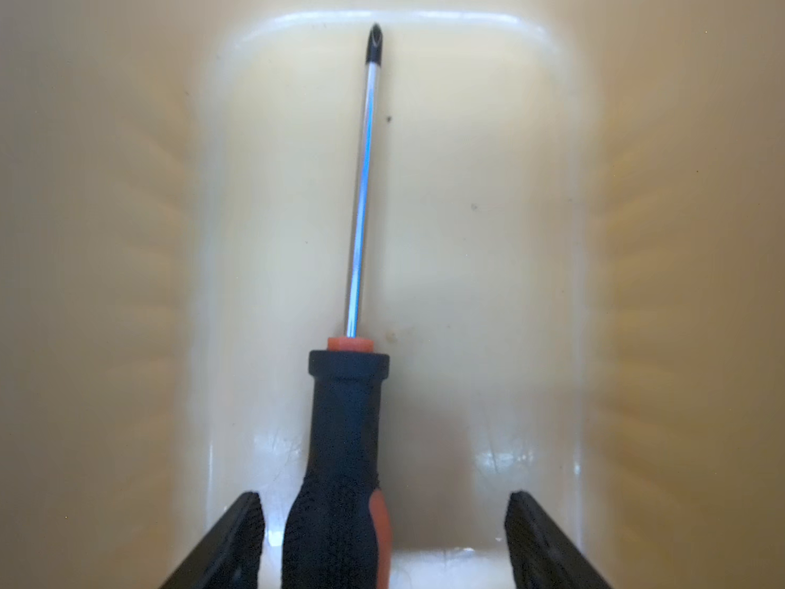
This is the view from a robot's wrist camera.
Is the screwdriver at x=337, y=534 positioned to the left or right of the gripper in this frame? Left.
